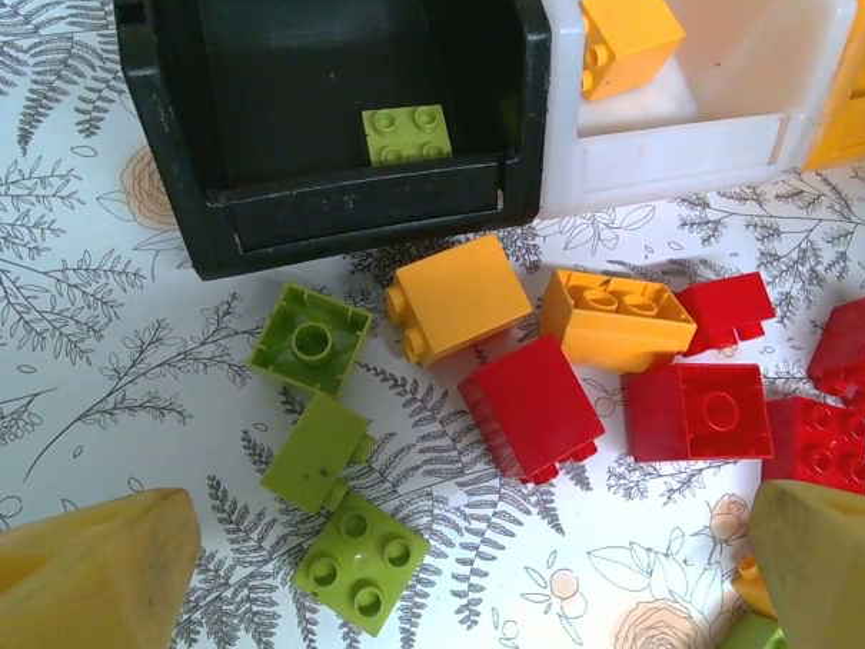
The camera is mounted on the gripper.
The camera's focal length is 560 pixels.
Say someone nudges the black container at (255, 62) straight away from the middle of the picture. Would it slide right or left? Answer: Left.
Turn the picture a quarter turn clockwise: would the red lego at (529, 405) be below or above the lime green lego at (358, 569)? Answer: Below.
If each half of the frame held a separate inventory, which half's inventory, right or left, would contain the white bin at (779, 37)? Answer: Right.
If the picture were mirrored vertically, on which side of the lime green lego at (358, 569) would the red lego at (529, 405) show up, left or right? Answer: Right.
